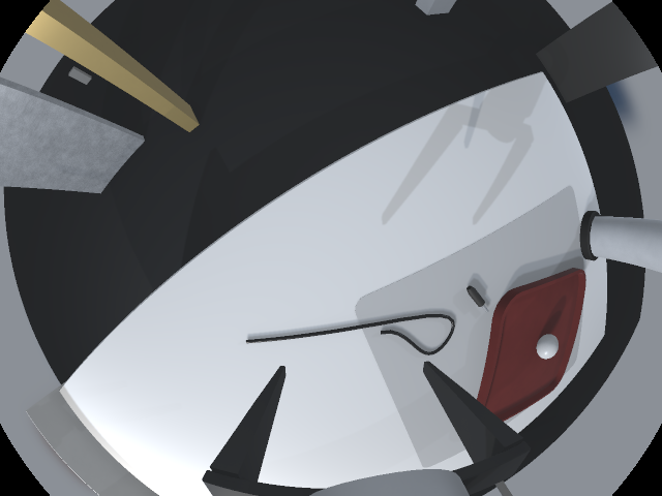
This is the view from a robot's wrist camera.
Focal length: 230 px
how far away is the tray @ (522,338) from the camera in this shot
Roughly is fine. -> around 0.24 m
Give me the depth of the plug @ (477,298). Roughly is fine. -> around 0.23 m
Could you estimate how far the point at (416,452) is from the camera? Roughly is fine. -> around 0.27 m
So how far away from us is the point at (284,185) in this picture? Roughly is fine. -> around 1.07 m
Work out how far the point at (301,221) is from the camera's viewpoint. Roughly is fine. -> around 0.22 m
